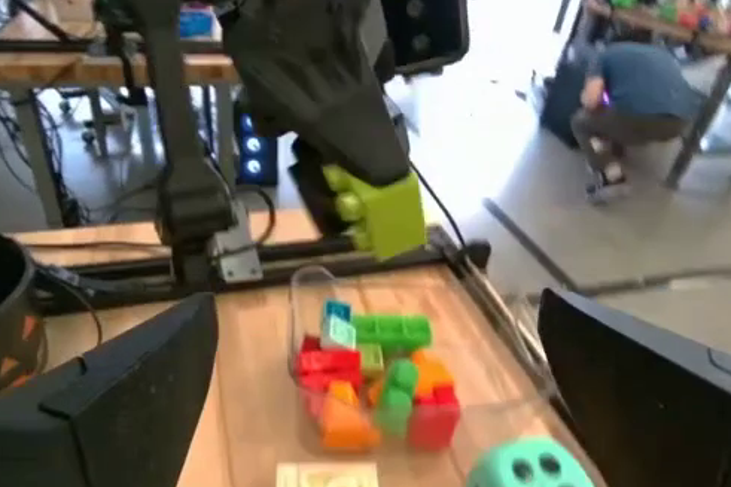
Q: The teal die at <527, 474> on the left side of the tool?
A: no
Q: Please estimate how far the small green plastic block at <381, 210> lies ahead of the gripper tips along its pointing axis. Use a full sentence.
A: The along-axis distance from the fingertips to the small green plastic block at <381, 210> works out to 0.056 m.
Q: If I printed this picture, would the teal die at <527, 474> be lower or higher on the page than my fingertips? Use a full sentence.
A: In the picture, the teal die at <527, 474> appears lower than the fingertips.
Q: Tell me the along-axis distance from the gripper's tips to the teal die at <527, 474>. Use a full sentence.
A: Along the tool axis, the teal die at <527, 474> sits beyond the tool tip by 0.201 m.
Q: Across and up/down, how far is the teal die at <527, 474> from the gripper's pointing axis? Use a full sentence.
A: The alignment correction needed for the teal die at <527, 474> in gripper coordinates is 0.137 m to the right and 0.262 m down.
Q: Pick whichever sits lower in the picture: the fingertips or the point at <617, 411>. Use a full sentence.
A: The point at <617, 411> is lower in the picture.
